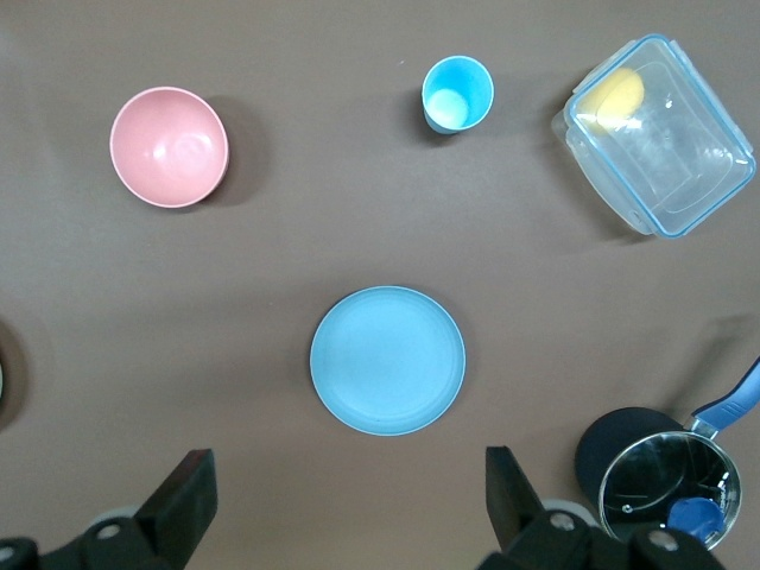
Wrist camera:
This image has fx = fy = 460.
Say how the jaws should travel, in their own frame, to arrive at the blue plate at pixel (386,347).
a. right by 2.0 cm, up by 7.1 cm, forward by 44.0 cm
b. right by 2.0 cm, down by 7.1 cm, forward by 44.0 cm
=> b
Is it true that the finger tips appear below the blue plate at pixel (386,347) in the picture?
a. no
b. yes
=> b
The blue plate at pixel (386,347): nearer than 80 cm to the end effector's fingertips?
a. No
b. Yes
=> b
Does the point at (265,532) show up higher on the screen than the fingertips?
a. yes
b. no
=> b
